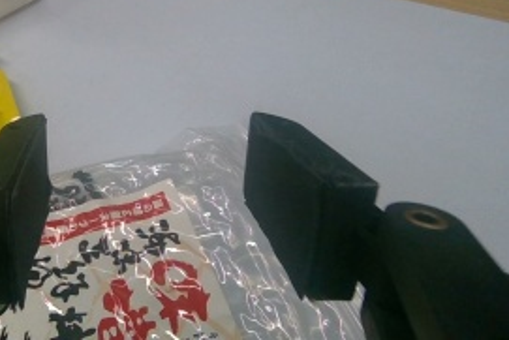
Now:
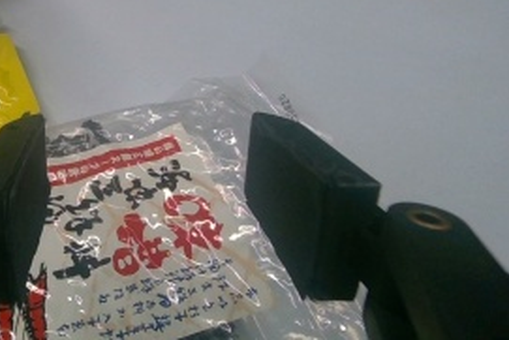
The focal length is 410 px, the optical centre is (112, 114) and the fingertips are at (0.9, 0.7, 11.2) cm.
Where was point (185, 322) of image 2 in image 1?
out of view
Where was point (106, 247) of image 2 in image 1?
[91, 315]
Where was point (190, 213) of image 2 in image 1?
[177, 280]
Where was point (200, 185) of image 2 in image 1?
[188, 249]
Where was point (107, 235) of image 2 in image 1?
[93, 303]
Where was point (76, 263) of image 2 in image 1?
[60, 334]
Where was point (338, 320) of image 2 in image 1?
out of view
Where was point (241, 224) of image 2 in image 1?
[228, 293]
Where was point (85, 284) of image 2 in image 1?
out of view
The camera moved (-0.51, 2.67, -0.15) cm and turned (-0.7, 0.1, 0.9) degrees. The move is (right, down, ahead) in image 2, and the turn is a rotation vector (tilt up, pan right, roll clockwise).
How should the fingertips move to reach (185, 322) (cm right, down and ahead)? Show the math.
Same point in image 1: out of view, so can't triangulate
Depth ≈ 15.3 cm
Right of the camera = (x - centre x) · depth / focal length = (185 - 112) · 15.3 / 410 = 2.7 cm
Down from the camera = (y - centre y) · depth / focal length = (322 - 114) · 15.3 / 410 = 7.8 cm
Offset = (right, down, depth) - fingertips = (2.7, 7.8, 15.3) - (0.9, 0.7, 11.2) = (1.8, 7.1, 4.1) cm
Between the fingers? no
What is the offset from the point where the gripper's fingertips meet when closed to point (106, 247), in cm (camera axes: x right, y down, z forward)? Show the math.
Same point in image 1: (91, 315)
Lens distortion: small
With the camera's turn undone = (91, 315) rotated by (0.7, -0.1, -0.9) degrees = (94, 309)
Parallax in y = 309 - 247 = 62 px
Pixels from centre = 309 - 114 = 195 px
Depth = (focal length · move down - pixels from centre · move ahead) / parallax = (410 · 2.67 - 195 · (-0.15)) / 62 = (1094.7 - (-29.25)) / 62 = 1123.95 / 62 = 18.1 cm
Right of the camera = (x - centre x) · depth / focal length = (106 - 112) · 18.1 / 410 = -0.3 cm
Down from the camera = (y - centre y) · depth / focal length = (247 - 114) · 18.1 / 410 = 5.9 cm
Offset = (right, down, depth) - fingertips = (-0.3, 5.9, 18.1) - (0.9, 0.7, 11.2) = (-1.2, 5.2, 6.9) cm
Between the fingers? no
